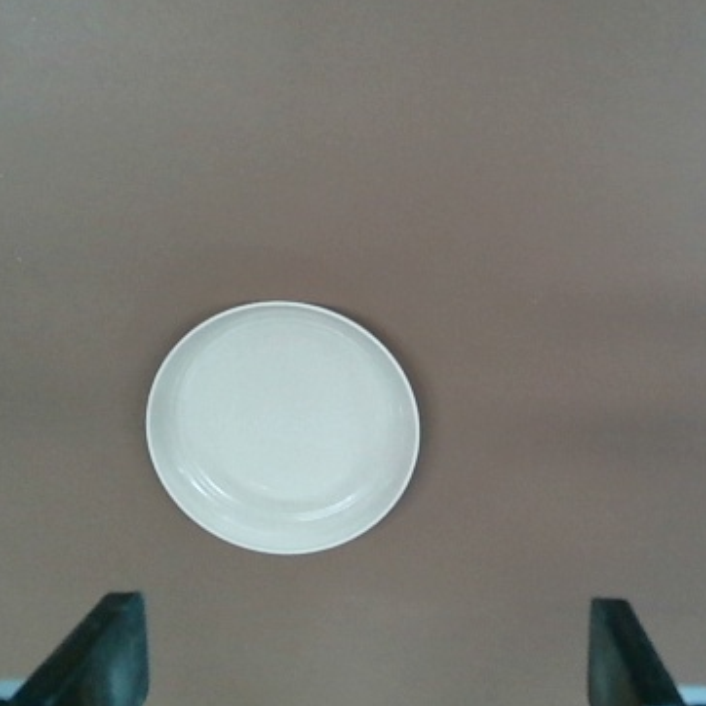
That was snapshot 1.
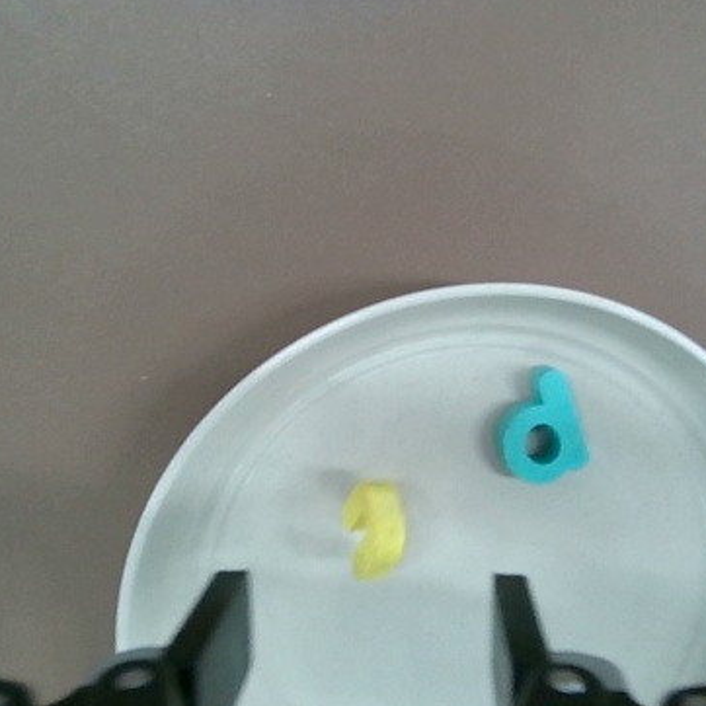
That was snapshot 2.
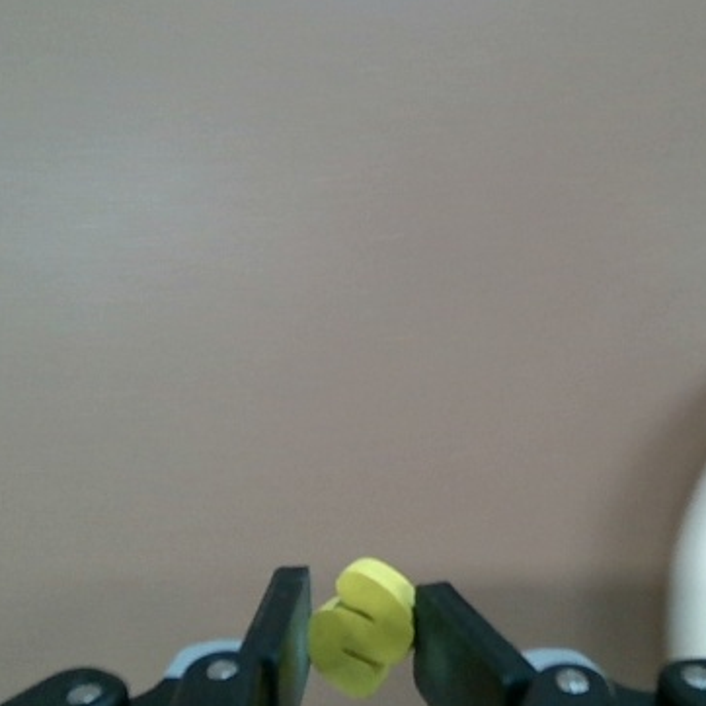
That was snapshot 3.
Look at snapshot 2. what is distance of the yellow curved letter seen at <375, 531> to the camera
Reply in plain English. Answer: It's about 214 millimetres away.
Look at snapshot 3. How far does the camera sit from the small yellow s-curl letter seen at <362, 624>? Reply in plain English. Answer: It's about 142 millimetres away.
